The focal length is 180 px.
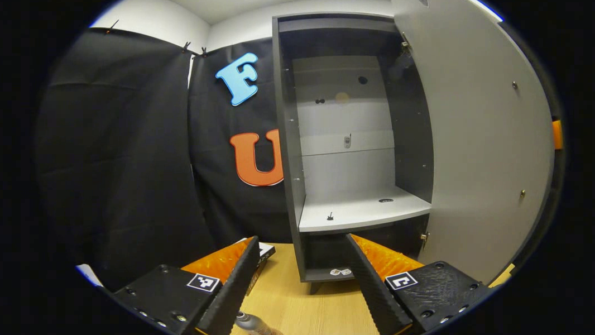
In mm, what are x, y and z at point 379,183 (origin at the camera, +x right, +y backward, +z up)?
(306, -614, -70)

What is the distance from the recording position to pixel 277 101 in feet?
1.088

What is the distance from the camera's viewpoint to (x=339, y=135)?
607 mm

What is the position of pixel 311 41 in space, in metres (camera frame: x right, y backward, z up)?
(0.038, -0.407, 0.425)

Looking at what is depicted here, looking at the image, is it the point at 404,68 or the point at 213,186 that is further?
the point at 213,186

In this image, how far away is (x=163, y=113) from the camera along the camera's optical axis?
0.670m

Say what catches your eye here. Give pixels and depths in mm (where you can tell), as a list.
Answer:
- shelf [362, 211]: 416 mm
- cabinet door [479, 142]

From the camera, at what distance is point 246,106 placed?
833 mm

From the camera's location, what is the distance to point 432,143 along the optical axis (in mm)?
331

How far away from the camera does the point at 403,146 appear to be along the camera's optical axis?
50.5 centimetres

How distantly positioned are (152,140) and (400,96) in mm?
1046

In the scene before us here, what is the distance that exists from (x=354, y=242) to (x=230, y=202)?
862mm

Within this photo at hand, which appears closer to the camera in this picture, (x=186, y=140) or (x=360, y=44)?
(x=360, y=44)

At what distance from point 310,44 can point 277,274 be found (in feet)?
3.020

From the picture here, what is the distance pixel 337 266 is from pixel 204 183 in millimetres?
796

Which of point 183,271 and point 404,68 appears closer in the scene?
point 183,271

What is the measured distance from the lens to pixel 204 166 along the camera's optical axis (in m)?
0.864

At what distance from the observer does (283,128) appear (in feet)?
1.101
